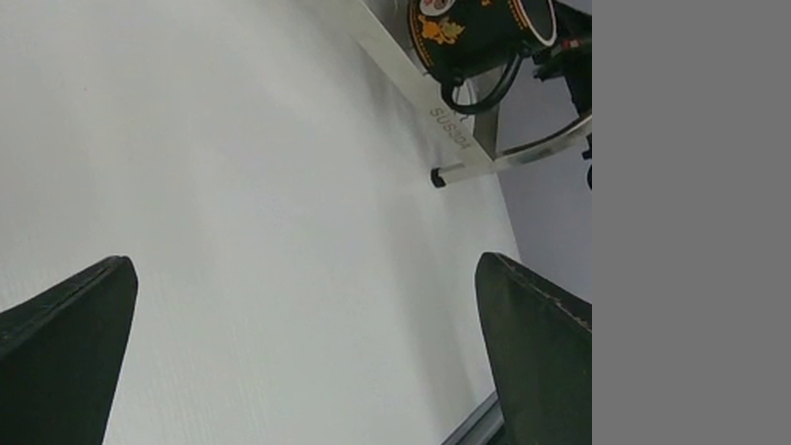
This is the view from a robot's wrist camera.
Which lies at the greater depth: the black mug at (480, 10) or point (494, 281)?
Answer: black mug at (480, 10)
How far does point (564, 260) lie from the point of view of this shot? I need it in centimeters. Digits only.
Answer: 85.0
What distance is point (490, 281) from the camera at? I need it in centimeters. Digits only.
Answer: 13.6
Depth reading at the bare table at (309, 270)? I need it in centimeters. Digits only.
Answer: 51.0
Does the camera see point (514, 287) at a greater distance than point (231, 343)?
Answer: No
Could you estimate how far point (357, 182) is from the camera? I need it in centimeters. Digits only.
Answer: 58.3
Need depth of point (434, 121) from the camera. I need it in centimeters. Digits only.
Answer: 60.4
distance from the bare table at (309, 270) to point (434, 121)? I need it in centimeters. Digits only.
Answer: 21.1
